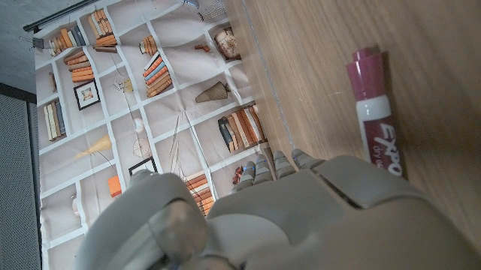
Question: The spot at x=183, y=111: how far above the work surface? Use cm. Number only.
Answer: 26.7

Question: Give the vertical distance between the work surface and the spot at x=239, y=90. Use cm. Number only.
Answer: 4.3

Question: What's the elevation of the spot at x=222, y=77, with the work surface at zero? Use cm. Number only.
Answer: 9.0

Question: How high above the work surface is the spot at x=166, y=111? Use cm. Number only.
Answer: 33.1

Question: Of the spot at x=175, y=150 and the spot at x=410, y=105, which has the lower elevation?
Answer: spot at x=410, y=105

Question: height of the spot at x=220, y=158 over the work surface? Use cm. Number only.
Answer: 17.4

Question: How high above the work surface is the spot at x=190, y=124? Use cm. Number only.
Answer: 25.0

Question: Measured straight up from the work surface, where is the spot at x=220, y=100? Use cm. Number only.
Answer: 12.0

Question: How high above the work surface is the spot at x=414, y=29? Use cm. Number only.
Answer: 0.0

